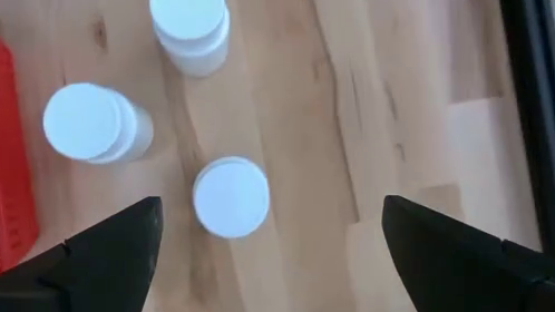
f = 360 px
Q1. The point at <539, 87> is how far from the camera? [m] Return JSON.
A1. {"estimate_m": 0.257}

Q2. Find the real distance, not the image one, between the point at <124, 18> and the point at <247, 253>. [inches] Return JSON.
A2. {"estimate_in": 6.9}

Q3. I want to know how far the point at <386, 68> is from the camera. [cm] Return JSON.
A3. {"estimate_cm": 25.7}

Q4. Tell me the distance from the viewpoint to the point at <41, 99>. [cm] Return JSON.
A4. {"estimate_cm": 22.2}

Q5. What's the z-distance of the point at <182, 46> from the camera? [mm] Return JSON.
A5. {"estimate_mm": 178}

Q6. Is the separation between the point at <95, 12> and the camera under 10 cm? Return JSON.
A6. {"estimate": false}

